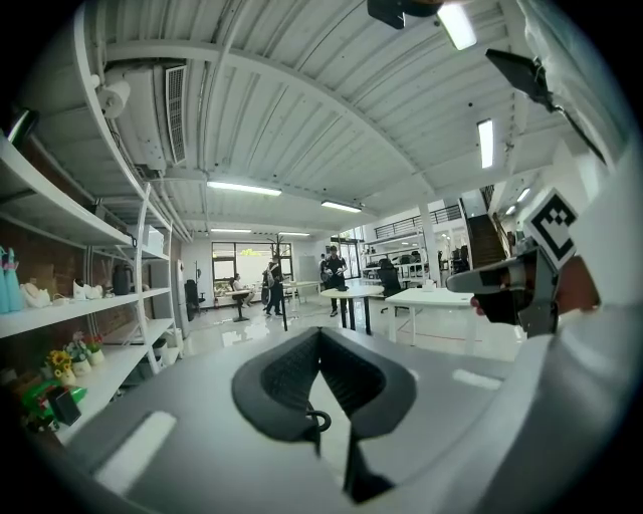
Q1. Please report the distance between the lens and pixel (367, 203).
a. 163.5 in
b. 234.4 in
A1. a. 163.5 in

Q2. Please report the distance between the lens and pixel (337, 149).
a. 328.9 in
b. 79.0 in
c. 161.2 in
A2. b. 79.0 in

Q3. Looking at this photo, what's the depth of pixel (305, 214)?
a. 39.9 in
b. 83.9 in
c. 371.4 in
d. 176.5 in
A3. d. 176.5 in

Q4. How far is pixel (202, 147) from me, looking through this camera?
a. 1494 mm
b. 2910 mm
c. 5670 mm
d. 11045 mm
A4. a. 1494 mm

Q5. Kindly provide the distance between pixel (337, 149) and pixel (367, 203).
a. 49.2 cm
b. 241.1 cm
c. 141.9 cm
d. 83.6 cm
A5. b. 241.1 cm

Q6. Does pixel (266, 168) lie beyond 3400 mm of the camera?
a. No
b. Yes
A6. a. No

